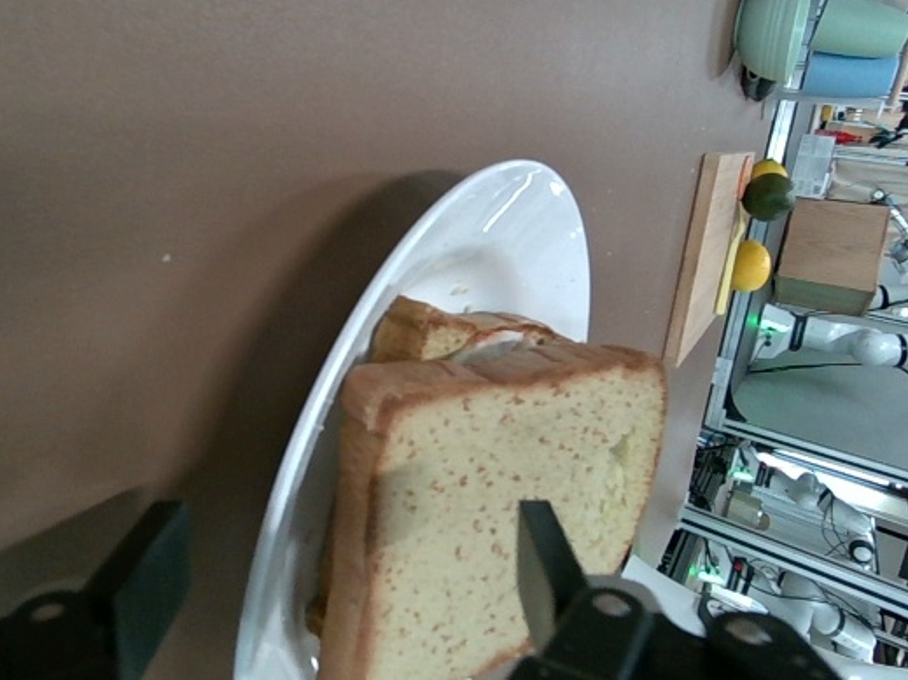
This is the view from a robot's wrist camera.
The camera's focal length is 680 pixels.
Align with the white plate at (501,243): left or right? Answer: right
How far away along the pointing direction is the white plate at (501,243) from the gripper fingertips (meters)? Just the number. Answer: 0.088
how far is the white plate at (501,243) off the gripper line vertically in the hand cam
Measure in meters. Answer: up by 0.064
